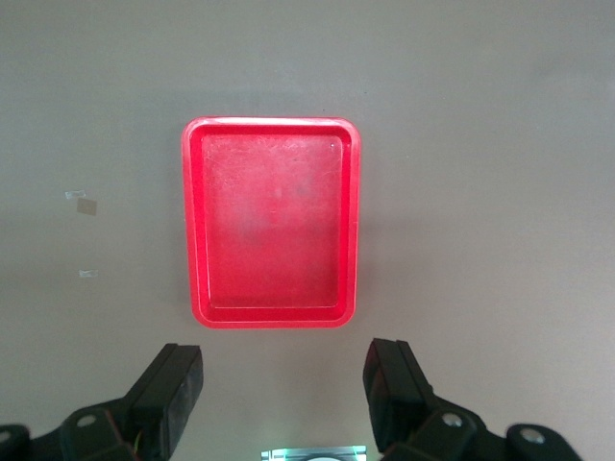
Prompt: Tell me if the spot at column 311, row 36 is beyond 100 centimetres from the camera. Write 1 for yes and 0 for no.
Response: 0

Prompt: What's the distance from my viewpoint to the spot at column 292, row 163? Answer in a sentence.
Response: The estimated depth of the spot at column 292, row 163 from the camera is 58.4 centimetres.

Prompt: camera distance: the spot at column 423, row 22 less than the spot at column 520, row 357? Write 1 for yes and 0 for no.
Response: 1

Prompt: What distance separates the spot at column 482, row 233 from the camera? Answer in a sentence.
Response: In this image, the depth of the spot at column 482, row 233 is roughly 61.9 centimetres.

